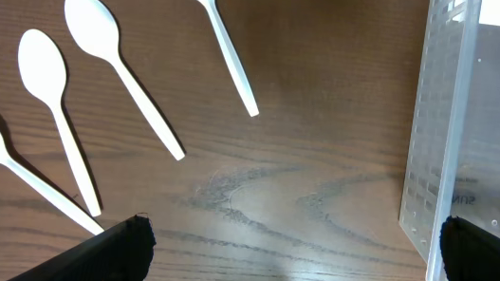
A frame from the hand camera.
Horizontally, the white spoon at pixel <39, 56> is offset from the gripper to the left.
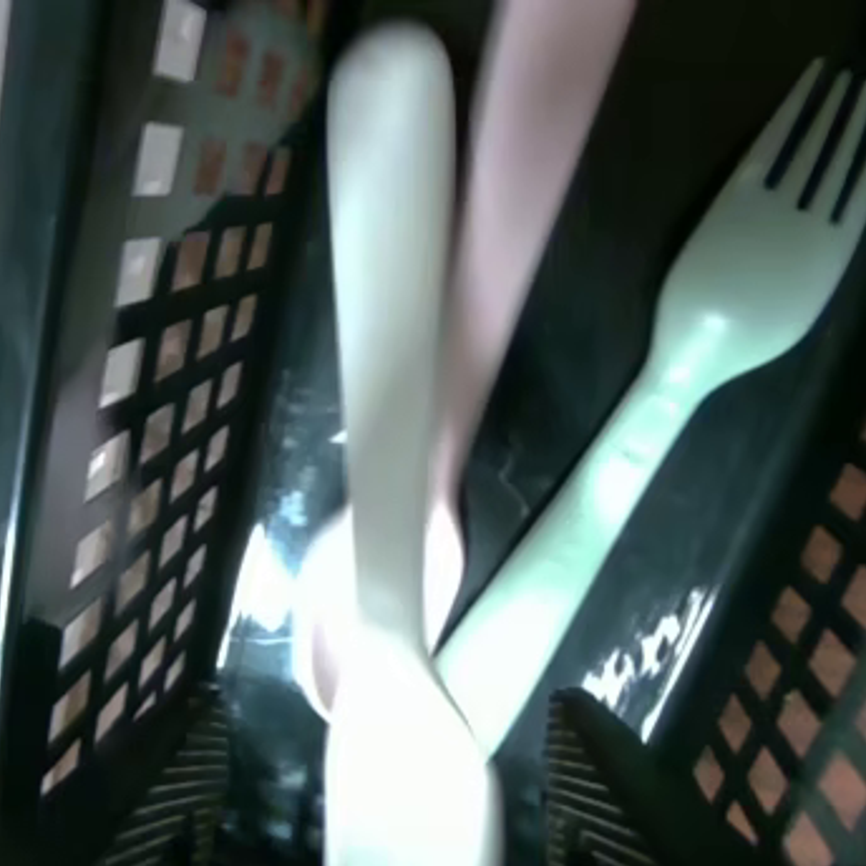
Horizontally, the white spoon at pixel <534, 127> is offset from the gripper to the right.
